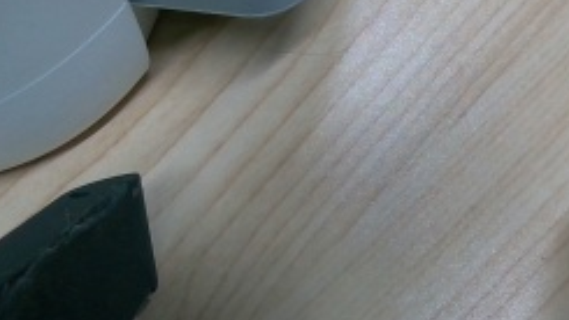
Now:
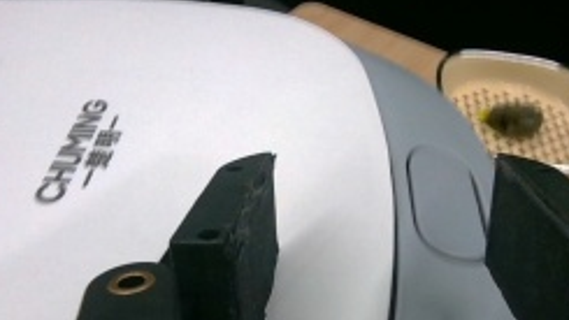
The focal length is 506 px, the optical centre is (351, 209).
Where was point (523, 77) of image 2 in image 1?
out of view
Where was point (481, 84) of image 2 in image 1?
out of view
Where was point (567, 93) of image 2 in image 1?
out of view
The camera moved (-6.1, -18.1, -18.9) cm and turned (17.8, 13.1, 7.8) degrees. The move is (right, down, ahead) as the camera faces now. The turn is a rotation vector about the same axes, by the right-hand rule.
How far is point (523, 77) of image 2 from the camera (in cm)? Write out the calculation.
In image 1: out of view, so can't triangulate
Depth ≈ 44.2 cm
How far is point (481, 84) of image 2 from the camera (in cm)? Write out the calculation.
In image 1: out of view, so can't triangulate
Depth ≈ 44.0 cm
